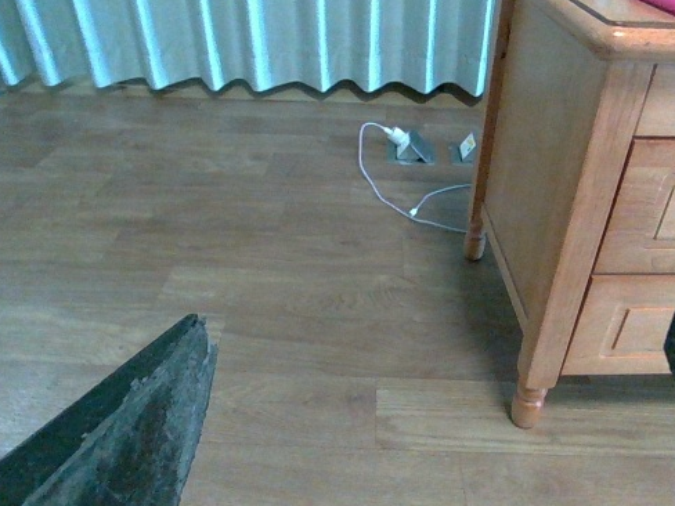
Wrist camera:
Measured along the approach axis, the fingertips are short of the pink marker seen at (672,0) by 39 centimeters.
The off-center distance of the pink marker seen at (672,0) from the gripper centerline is 22 centimeters right.
